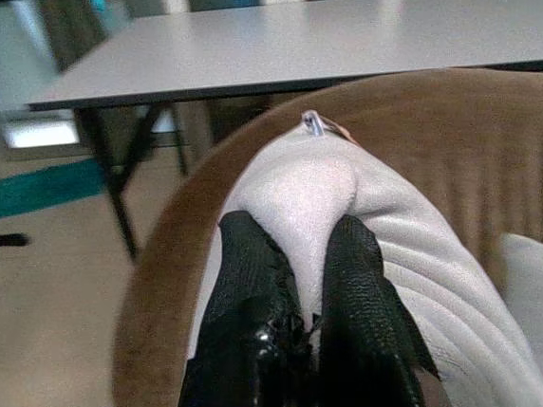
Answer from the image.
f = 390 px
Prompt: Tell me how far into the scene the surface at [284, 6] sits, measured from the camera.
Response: 96.7 cm

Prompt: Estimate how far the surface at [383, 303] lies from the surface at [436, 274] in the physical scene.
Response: 5.7 cm

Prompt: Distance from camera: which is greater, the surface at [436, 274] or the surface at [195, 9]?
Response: The surface at [195, 9]

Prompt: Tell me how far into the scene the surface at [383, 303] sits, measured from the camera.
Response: 6.2 cm

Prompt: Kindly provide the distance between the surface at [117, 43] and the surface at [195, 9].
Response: 30.7 cm

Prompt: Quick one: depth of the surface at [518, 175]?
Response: 47.0 cm

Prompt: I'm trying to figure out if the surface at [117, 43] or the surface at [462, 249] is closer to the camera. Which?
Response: The surface at [462, 249]

